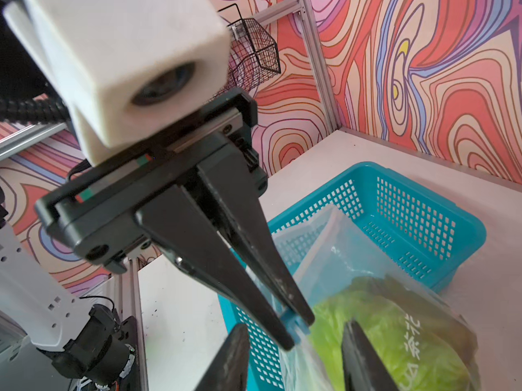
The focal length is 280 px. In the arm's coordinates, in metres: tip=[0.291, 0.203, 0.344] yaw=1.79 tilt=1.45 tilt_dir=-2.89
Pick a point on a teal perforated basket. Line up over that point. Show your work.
Teal perforated basket: at (429, 235)
Going straight down, the gripper lands at: (291, 335)
Gap right in the image ≈ 0.146 m
Gap up in the image ≈ 0.273 m
Image right, in the arm's axes = (cos(yaw), sin(yaw)) = (cos(1.79), sin(1.79)) = (-0.217, 0.976)
Image up, in the arm's axes = (-sin(yaw), cos(yaw)) = (-0.976, -0.217)
Move = gap right * image right + gap up * image up = 0.146 * (-0.217, 0.976) + 0.273 * (-0.976, -0.217) = (-0.298, 0.083) m
New position = tip + move = (0.291, 0.203) + (-0.298, 0.083) = (-0.007, 0.286) m
Distance to move = sqrt((-0.298)^2 + 0.083^2) = 0.309 m
Lined up before the move (within 0.02 m)? 0.309 >= 0.02, so no
